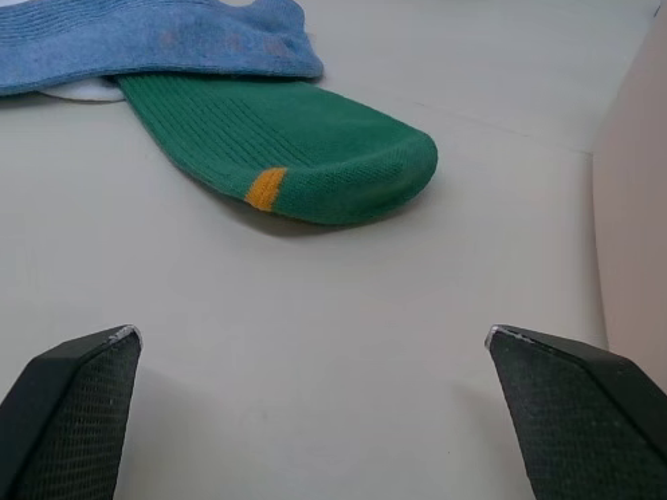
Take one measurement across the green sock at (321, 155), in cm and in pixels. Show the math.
True size ≈ 11.1 cm
Edge pixels: (137, 113), (429, 180)
Size in the image = √((429 - 137)² + (180 - 113)²) = 300 px
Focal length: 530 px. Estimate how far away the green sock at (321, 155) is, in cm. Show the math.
Depth = focal length × true size / size in the image = 530 × 11.1 / 300 = 19.6 cm
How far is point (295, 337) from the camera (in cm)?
13.3
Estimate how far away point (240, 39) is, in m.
0.243
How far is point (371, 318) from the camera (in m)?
0.142
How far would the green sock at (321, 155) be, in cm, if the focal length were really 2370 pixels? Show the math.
Depth = focal length × true size / size in the image = 2370 × 11.1 / 300 = 87.7 cm
